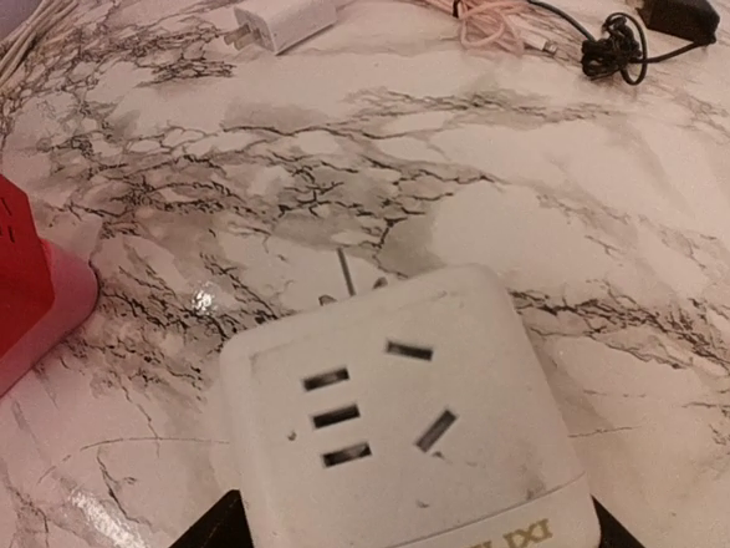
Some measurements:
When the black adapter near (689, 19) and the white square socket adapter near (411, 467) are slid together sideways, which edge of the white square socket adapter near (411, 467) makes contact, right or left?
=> right
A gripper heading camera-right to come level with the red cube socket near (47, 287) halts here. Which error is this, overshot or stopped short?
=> overshot
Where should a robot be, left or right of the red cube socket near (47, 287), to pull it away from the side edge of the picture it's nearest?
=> right
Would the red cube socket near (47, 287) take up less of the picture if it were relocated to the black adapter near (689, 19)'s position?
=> yes
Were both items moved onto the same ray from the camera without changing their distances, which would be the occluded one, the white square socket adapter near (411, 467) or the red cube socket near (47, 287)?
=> the red cube socket
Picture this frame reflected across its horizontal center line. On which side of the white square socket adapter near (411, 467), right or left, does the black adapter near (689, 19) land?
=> right
